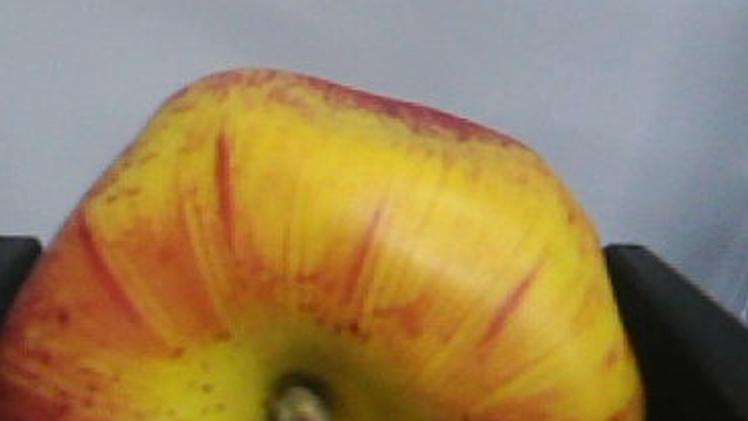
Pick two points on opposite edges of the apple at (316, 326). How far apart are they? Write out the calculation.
Actual span ≈ 6.0 cm
Edges: (3, 326), (620, 326)
Apparent span = 620 - 3 = 617 px
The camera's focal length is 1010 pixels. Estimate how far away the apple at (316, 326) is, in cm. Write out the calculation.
Distance = focal length * actual span / apparent span = 1010 * 6.0 / 617 = 9.8 cm
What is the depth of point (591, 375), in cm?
9.7
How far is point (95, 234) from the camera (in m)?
0.097
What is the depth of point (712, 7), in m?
0.190
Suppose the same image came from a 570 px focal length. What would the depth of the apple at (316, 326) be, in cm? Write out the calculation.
Distance = focal length * actual span / apparent span = 570 * 6.0 / 617 = 5.5 cm
